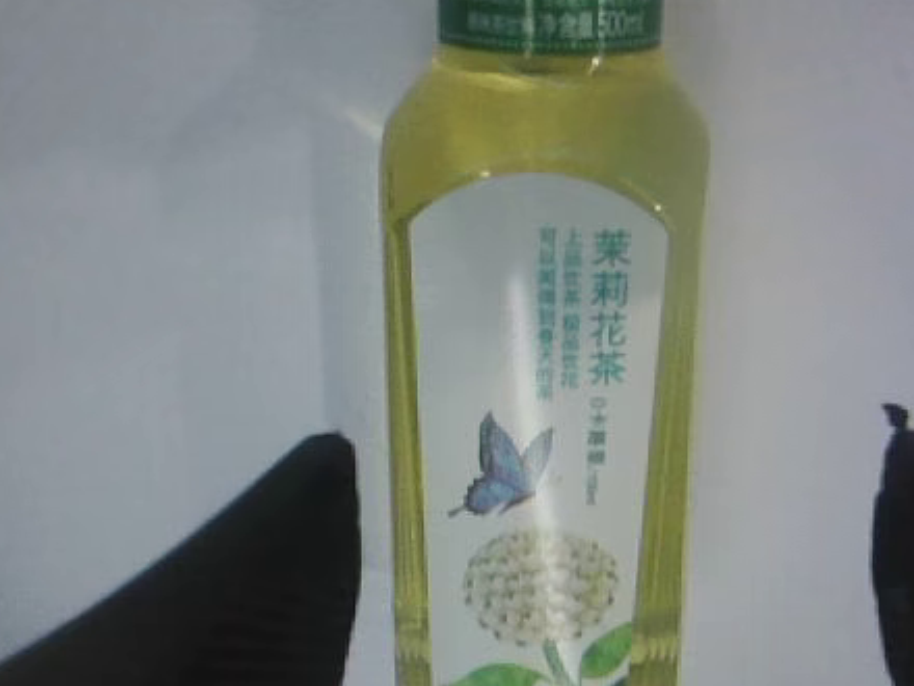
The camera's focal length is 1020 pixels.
> Figure out the three-component gripper-frame offset to the tea bottle seen at (541, 292).
Left by 1.2 cm, up by 0.4 cm, forward by 5.3 cm.
